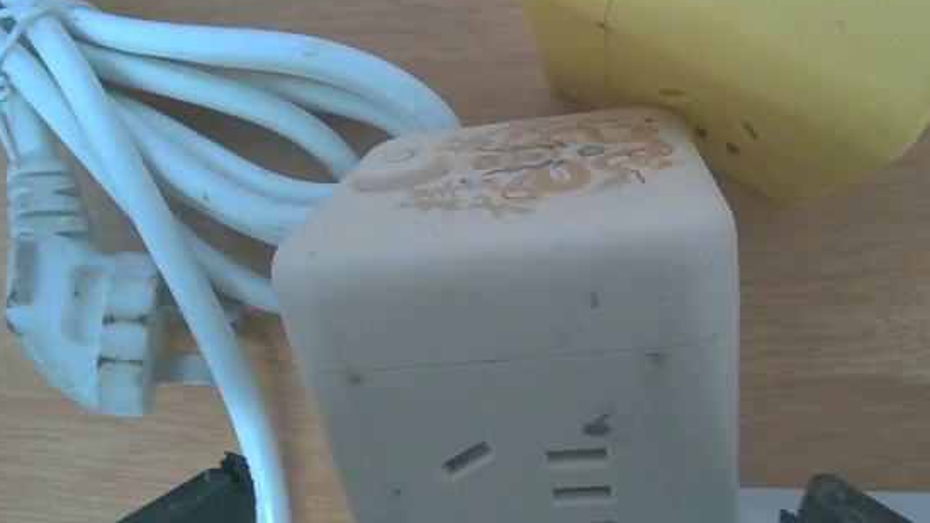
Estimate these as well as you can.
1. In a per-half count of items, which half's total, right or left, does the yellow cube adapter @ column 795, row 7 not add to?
left
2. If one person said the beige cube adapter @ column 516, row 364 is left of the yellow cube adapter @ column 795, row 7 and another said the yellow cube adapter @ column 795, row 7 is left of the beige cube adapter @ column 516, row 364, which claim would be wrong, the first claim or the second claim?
the second claim
